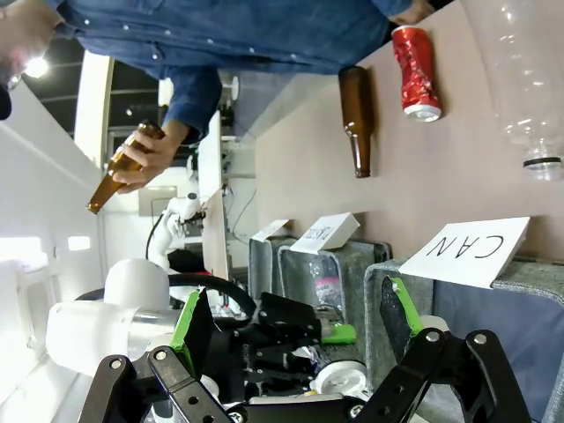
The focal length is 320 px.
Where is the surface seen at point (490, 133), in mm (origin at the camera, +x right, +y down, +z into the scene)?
(240, -99, 314)

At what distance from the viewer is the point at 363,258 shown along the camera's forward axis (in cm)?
49.0

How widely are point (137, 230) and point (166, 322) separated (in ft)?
19.468

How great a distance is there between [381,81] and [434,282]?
341 mm

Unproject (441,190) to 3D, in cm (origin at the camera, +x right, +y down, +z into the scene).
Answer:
(21.0, -3.6, 39.9)

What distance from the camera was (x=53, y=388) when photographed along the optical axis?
6.968 feet

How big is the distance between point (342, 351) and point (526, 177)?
0.268 meters

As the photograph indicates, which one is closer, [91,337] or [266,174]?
[91,337]

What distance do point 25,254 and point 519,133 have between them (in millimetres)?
3344

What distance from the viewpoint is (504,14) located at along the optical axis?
10.16 inches

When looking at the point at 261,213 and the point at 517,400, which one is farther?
the point at 261,213

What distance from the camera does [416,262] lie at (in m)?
0.335

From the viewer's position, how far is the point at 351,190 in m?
0.612

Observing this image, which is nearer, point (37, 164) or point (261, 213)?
point (261, 213)

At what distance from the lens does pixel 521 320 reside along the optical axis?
0.904ft

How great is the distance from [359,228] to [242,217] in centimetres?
178.5

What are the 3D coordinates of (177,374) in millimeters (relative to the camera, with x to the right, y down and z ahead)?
(-32, 47, 84)

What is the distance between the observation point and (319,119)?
721mm

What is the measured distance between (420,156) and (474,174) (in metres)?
0.101

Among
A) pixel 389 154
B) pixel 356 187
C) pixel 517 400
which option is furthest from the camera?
pixel 356 187

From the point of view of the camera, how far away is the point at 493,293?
316mm

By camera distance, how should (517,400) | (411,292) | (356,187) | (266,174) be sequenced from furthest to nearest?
(266,174) → (356,187) → (411,292) → (517,400)

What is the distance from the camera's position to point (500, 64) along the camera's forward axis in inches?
11.11
